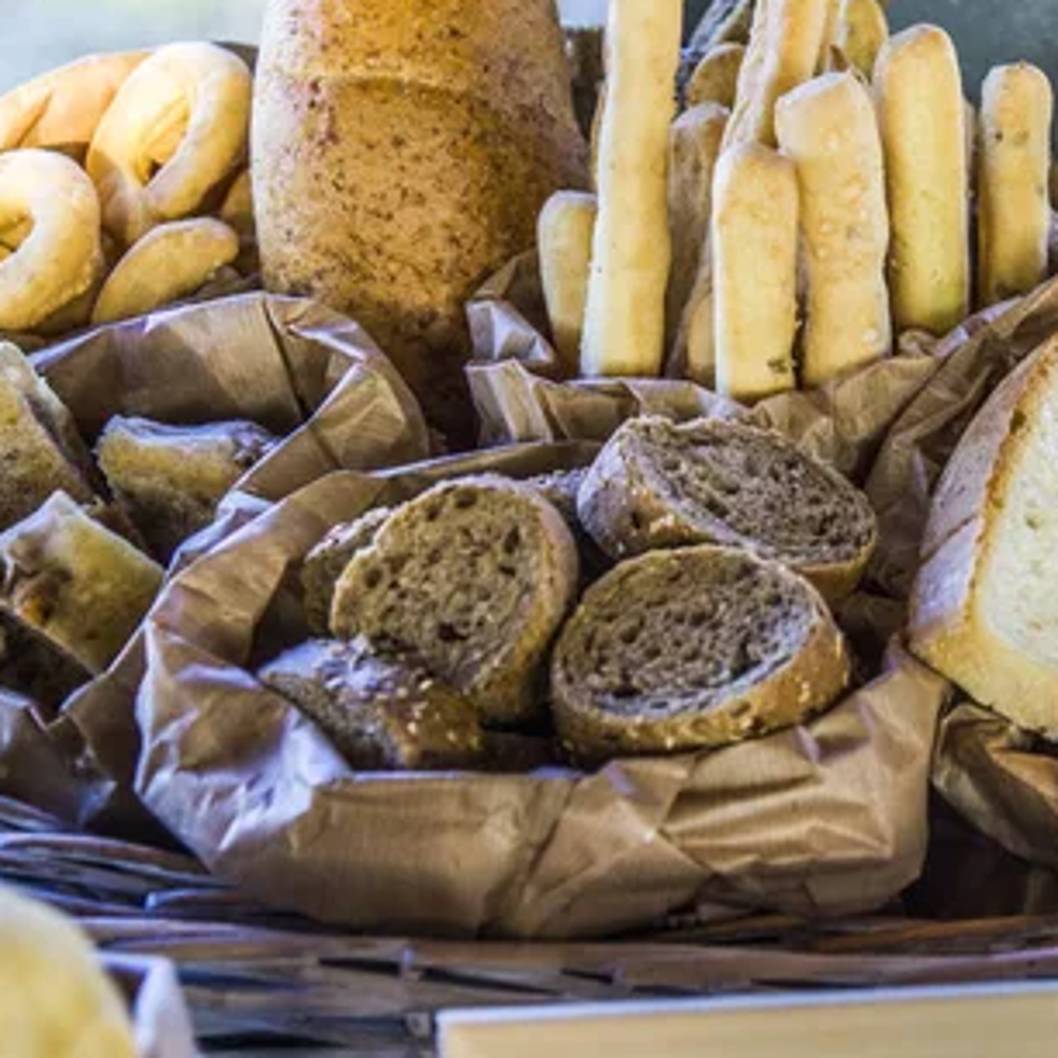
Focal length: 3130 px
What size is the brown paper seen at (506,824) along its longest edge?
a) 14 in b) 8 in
b) 8 in

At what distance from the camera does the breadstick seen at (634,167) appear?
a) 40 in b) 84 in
a) 40 in

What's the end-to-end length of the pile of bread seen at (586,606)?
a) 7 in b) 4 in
a) 7 in

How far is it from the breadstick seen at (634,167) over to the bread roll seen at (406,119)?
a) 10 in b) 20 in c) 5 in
c) 5 in

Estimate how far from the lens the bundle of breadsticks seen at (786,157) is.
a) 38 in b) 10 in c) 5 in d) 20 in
a) 38 in

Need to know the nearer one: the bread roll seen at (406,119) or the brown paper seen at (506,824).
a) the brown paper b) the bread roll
a) the brown paper

